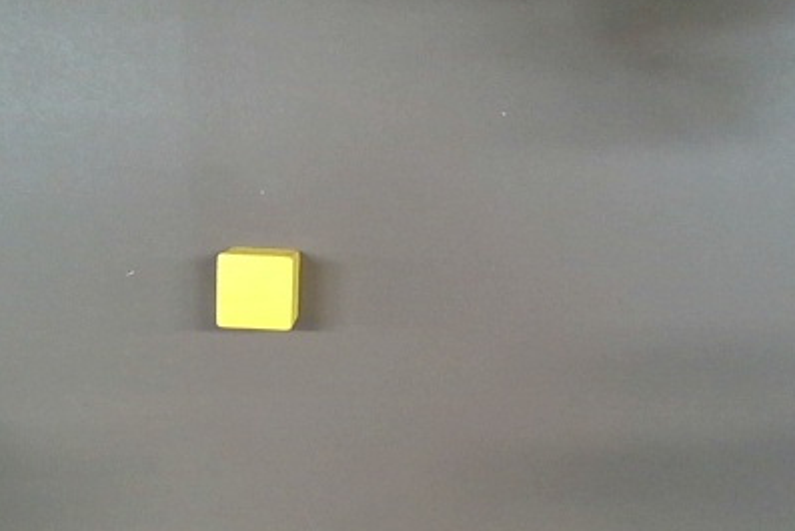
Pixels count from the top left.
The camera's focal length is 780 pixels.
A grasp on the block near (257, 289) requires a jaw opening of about 2.2 inches.
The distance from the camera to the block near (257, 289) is 20.1 inches.
